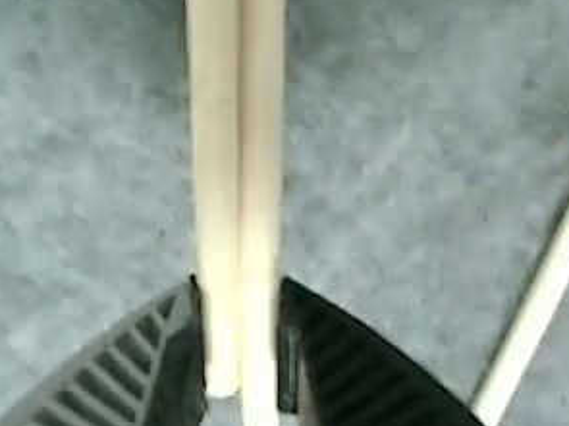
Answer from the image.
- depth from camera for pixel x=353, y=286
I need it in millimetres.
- 166 millimeters
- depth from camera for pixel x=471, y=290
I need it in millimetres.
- 168 millimeters
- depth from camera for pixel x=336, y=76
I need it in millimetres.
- 144 millimeters
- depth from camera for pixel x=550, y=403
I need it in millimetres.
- 182 millimeters
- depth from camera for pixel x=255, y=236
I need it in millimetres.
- 132 millimeters
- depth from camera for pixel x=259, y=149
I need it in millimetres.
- 128 millimeters
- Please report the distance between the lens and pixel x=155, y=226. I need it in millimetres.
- 156 millimeters
